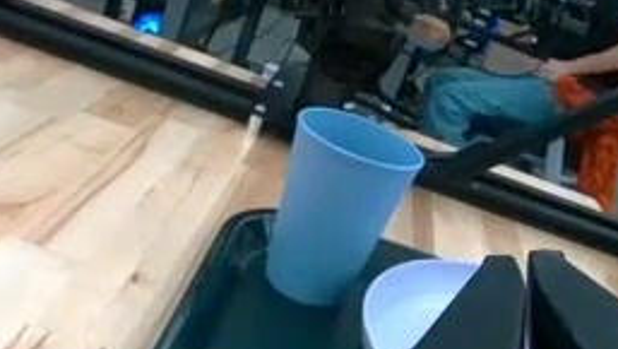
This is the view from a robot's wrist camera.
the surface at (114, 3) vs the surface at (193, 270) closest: the surface at (193, 270)
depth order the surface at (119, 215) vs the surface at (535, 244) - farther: the surface at (535, 244)
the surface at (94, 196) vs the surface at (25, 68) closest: the surface at (94, 196)
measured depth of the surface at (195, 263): 51 cm
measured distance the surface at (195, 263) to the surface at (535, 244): 37 cm
